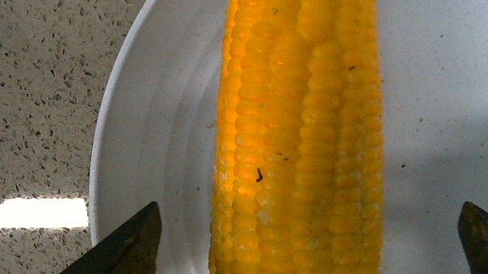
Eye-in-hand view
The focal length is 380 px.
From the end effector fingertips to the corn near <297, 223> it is 1.6 cm.
